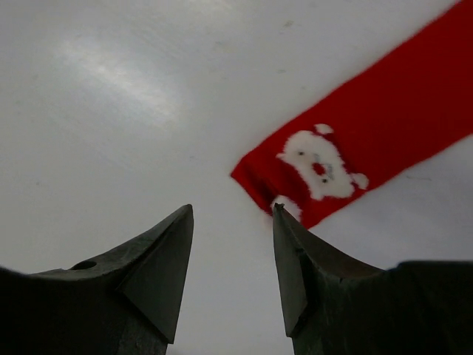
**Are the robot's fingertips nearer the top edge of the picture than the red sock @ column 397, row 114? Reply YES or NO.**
NO.

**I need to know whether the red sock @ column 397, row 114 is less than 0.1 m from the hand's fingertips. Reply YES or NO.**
NO.

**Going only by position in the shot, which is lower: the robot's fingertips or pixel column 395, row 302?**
Pixel column 395, row 302.

